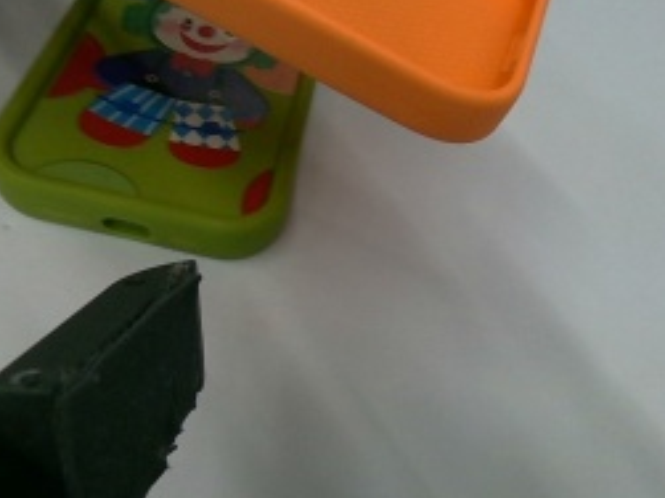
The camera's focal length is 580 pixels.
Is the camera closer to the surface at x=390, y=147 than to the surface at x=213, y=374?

no

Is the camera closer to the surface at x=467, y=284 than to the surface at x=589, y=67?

yes

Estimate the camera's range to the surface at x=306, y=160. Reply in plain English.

From the viewpoint of this photo, the surface at x=306, y=160 is 18.1 centimeters away.

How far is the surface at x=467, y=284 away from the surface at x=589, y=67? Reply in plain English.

The straight-line distance between the surface at x=467, y=284 and the surface at x=589, y=67 is 13.3 centimeters.

